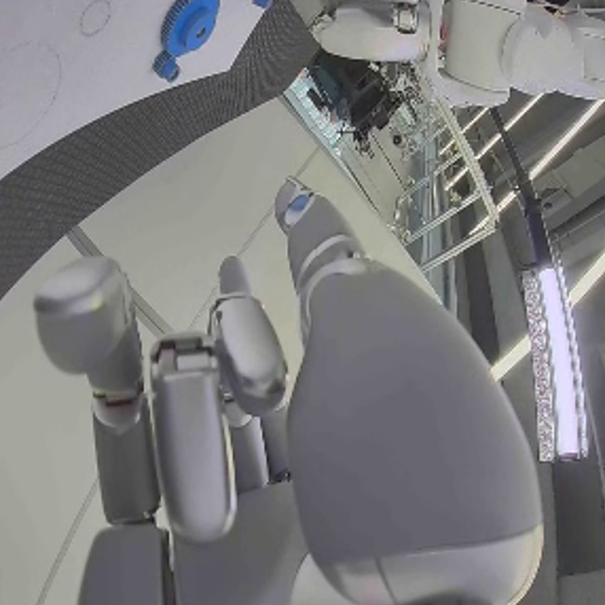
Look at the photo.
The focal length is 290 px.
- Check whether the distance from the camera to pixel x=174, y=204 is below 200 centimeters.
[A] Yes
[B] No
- A
